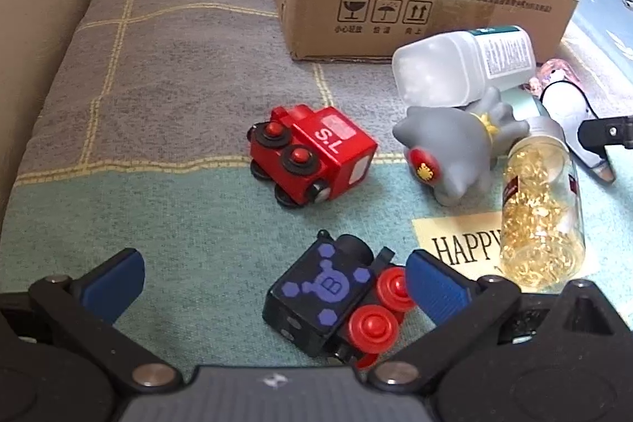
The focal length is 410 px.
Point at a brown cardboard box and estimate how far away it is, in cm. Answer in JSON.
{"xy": [397, 4], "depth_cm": 25.7}
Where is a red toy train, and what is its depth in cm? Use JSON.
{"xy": [314, 154], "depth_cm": 19.6}
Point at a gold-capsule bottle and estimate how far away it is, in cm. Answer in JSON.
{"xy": [543, 232], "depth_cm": 16.5}
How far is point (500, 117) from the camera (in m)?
0.203
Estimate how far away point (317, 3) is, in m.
0.249
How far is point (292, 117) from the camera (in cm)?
21.8
